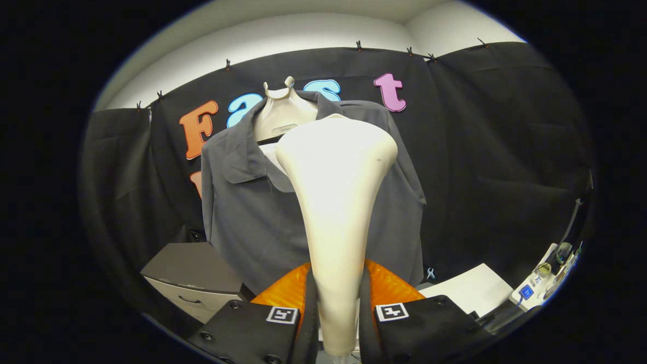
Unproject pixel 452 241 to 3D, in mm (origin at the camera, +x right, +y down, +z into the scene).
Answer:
(891, 473, 943)

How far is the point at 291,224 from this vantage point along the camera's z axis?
30.8 centimetres

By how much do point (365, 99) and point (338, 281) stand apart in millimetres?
999

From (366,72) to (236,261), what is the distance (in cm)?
112.2

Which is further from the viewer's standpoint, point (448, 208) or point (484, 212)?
point (448, 208)

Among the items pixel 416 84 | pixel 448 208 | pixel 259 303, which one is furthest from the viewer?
pixel 448 208

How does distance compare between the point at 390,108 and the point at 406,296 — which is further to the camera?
the point at 390,108

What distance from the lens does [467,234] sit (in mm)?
831

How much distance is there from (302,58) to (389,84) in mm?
527

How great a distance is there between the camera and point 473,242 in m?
0.785

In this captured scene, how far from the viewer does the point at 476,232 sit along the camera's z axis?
762mm

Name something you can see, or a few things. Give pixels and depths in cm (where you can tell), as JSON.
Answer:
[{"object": "grey shirt", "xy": [245, 214], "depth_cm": 30.0}, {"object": "pale hanger", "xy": [281, 111]}, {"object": "garment steamer", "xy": [338, 202], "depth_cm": 10.6}]

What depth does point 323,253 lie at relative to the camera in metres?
0.104

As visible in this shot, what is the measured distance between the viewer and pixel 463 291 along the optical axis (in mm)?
495

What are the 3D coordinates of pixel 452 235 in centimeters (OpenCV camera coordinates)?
(88.1, 41.9, 94.5)

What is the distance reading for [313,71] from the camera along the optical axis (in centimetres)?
81.2

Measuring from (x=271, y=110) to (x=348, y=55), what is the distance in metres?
0.886

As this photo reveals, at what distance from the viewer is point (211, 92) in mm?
784
